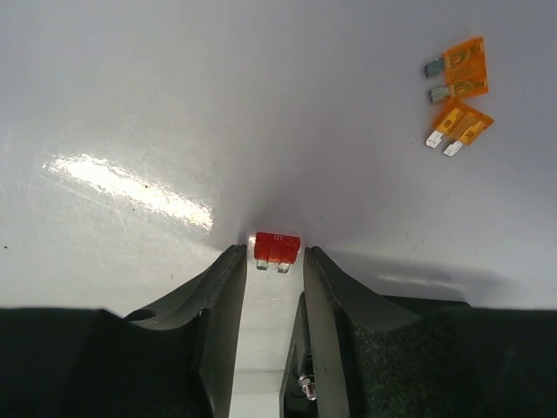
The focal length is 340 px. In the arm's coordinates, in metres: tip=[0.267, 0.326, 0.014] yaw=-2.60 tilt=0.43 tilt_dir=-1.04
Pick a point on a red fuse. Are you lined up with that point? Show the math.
Red fuse: pixel (277, 248)
Going straight down, the gripper lands at: (268, 252)
Offset right in the image ≈ 0.003 m
Offset up in the image ≈ 0.004 m
Image right, in the arm's axes = (cos(yaw), sin(yaw)) = (cos(-2.60), sin(-2.60)) = (-0.857, -0.516)
Image up, in the arm's axes = (-sin(yaw), cos(yaw)) = (0.516, -0.857)
Move = offset right * image right + offset up * image up = 0.003 * (-0.857, -0.516) + 0.004 * (0.516, -0.857) = (-0.001, -0.005) m
Target = tip + move = (0.267, 0.326) + (-0.001, -0.005) = (0.266, 0.321) m
Distance to move = sqrt((-0.001)^2 + (-0.005)^2) = 0.005 m
Lined up (within 0.02 m)? 0.005 < 0.02, so yes
